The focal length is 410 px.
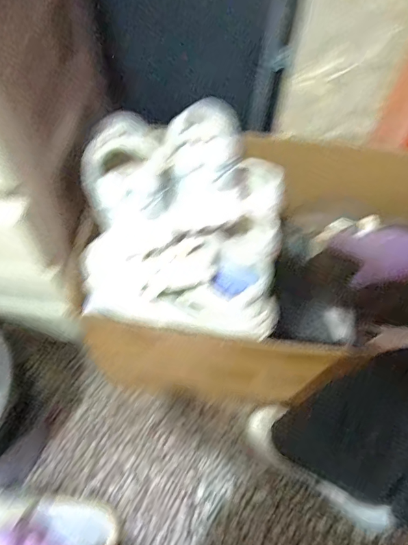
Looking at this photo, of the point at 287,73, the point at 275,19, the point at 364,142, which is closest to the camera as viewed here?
the point at 275,19

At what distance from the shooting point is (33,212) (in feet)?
1.580

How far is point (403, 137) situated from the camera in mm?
707

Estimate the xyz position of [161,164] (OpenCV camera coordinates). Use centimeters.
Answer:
(-4.9, -12.3, 47.3)

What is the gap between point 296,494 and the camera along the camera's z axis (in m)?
0.676

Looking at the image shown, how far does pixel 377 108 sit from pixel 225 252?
1.258ft

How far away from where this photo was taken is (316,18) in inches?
21.98

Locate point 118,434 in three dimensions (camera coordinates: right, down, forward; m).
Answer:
(-0.153, 0.288, 0.718)

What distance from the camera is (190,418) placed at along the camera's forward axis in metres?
0.739

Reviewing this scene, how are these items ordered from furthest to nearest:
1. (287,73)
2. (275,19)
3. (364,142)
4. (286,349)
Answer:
(364,142)
(287,73)
(275,19)
(286,349)

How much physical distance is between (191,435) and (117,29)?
65.2 centimetres

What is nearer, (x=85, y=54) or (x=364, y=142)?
(x=85, y=54)

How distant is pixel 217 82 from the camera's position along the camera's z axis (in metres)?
0.637

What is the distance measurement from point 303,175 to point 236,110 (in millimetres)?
158

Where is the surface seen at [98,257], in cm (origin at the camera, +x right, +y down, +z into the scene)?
(-13.1, -1.8, 50.6)

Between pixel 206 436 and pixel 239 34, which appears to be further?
pixel 206 436

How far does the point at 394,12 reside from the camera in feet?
1.784

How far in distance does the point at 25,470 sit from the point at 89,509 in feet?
0.431

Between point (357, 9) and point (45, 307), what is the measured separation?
61.9 cm

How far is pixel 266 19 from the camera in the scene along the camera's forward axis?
568mm

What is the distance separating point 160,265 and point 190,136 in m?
0.165

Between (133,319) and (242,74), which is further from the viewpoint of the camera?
(242,74)

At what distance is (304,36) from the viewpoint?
58.2cm
